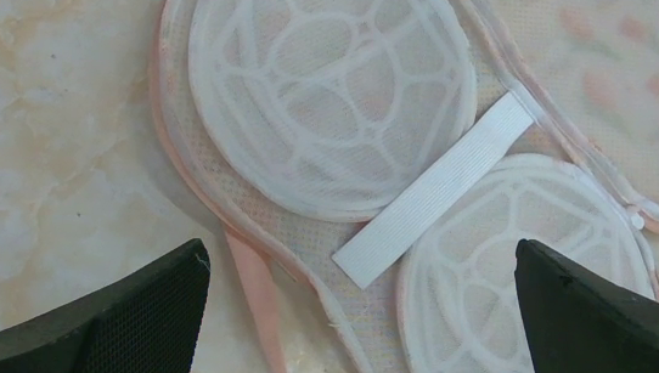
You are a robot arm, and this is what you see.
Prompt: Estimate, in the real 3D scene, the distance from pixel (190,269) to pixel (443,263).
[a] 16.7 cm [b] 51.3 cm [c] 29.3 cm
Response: [a] 16.7 cm

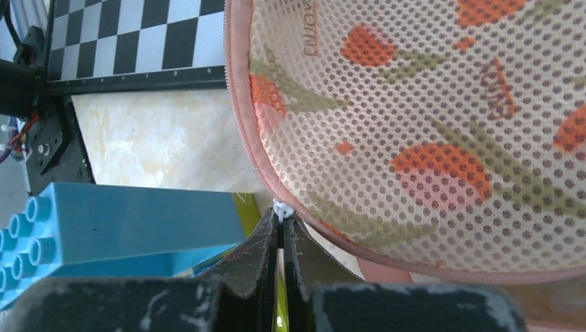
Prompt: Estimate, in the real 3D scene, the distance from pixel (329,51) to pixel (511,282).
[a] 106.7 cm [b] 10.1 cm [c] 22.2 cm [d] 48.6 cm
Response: [b] 10.1 cm

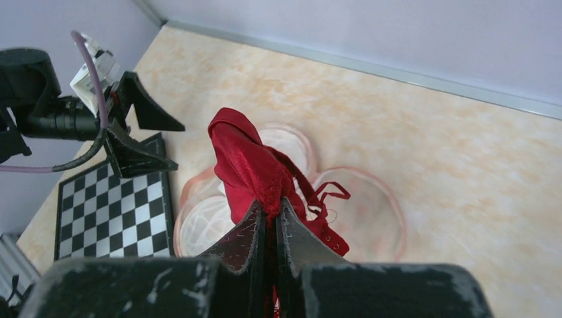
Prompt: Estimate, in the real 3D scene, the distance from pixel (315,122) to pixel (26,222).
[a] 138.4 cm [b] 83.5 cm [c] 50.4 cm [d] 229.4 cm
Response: [b] 83.5 cm

